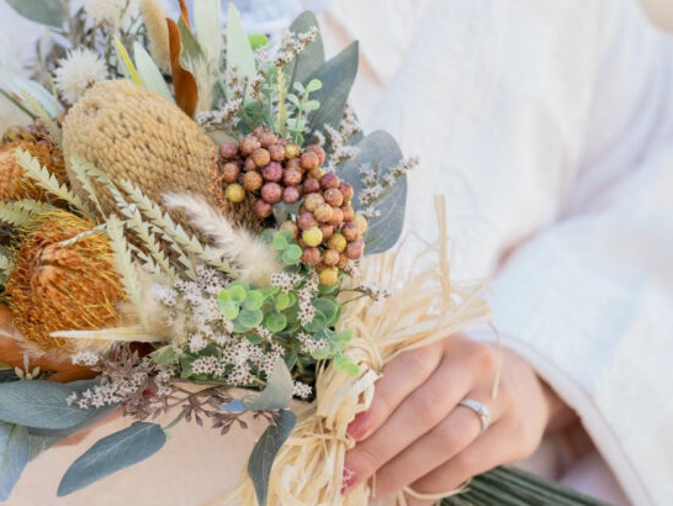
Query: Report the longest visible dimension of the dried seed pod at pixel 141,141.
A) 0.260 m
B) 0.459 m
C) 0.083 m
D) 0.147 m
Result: C
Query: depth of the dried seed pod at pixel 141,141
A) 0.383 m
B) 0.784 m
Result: B
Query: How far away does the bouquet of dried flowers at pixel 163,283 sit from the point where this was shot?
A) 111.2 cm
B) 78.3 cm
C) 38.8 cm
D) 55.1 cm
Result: B
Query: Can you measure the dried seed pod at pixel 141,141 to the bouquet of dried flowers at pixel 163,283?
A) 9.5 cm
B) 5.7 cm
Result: B
